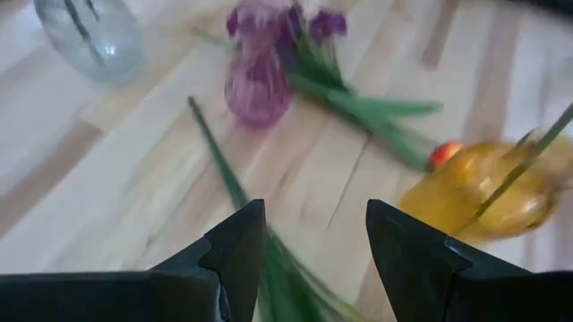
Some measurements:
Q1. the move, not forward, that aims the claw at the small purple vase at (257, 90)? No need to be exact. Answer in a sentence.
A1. Before approaching the small purple vase at (257, 90), the arm must first move 4 cm left and 3 cm up.

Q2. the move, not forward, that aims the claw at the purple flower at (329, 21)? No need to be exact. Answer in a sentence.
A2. Before approaching the purple flower at (329, 21), the arm must first move 4 cm right and 10 cm up.

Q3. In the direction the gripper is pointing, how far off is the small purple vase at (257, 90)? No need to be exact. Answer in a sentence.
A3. The axial distance from the jaws to the small purple vase at (257, 90) is 15 cm.

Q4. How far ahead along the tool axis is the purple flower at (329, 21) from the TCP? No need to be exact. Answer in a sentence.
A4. Moving straight along its axis, the tool tip reaches the level of the purple flower at (329, 21) after 28 cm.

